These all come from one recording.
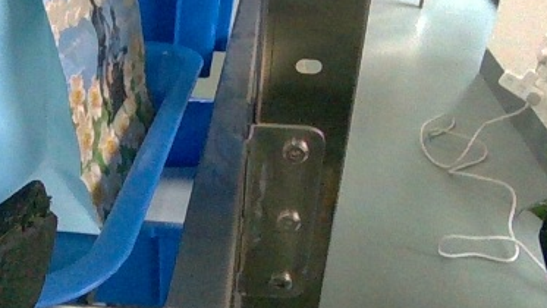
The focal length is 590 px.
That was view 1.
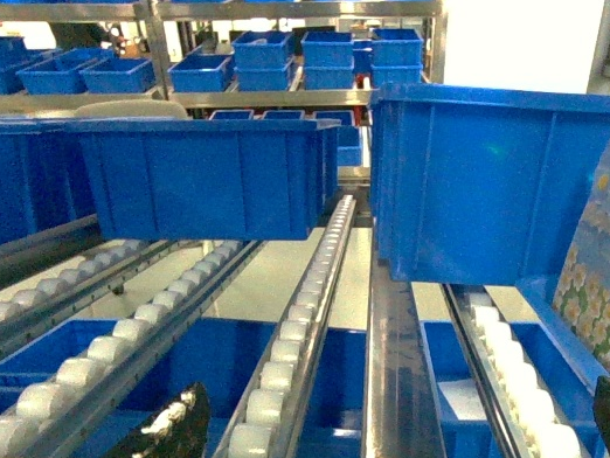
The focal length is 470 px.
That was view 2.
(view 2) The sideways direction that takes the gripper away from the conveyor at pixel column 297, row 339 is right.
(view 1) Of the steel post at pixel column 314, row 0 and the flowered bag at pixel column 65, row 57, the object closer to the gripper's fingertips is the flowered bag.
